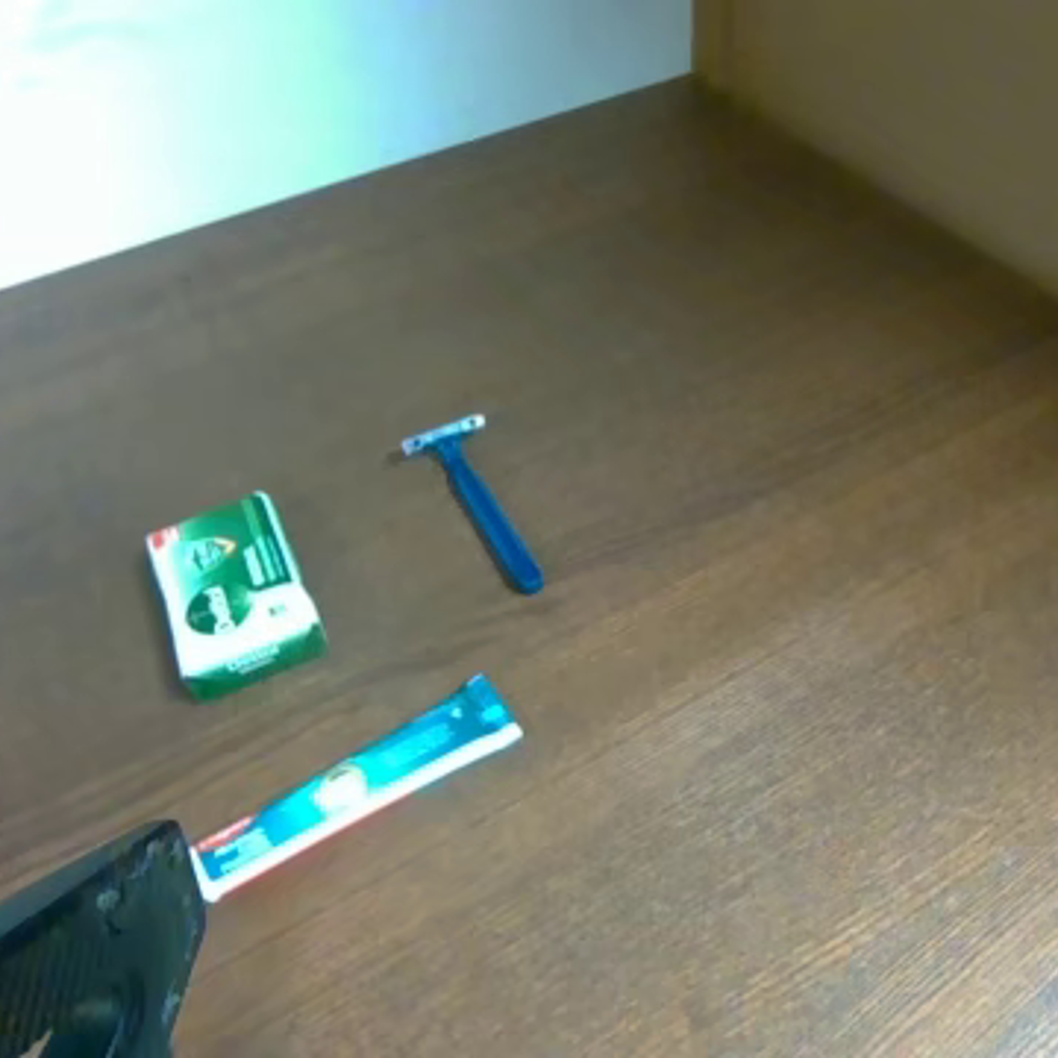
Query: Suppose the blue razor at pixel (x=436, y=442) is pushed on its left side, camera view. Does it slide toward the green packet at pixel (x=239, y=606)?
Result: No
Query: Which way would a fan aimed from the green packet at pixel (x=239, y=606) at the blue razor at pixel (x=436, y=442) push the air, right or left as seen by the camera?
Result: Right
